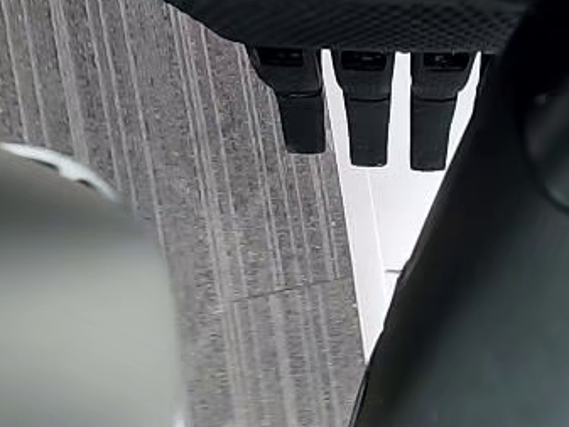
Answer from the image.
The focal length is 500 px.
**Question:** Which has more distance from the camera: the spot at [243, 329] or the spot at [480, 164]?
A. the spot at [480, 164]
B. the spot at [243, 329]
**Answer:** B

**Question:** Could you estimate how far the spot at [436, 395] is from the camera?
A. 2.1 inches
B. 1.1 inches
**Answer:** A

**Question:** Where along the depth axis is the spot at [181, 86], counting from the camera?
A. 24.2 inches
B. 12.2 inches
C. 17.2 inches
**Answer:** A

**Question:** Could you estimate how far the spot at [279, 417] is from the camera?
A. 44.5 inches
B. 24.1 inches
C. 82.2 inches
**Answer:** B

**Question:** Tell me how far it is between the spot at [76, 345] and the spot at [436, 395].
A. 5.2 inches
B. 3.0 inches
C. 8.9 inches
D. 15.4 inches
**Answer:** B

